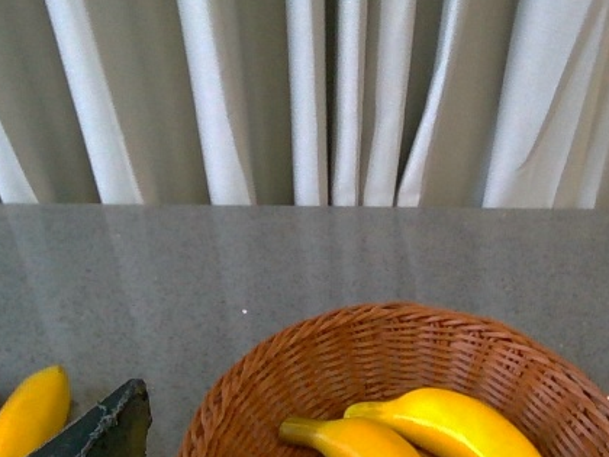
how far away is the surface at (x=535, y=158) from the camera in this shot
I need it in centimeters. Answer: 60.6 cm
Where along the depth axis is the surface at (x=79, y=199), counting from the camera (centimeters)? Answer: 75.5 cm
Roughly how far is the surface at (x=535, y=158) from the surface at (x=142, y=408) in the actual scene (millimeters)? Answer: 588 mm
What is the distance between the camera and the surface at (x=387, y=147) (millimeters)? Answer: 618 mm
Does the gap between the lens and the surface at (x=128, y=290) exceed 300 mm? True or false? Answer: true
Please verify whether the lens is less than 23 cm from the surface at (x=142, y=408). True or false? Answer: true
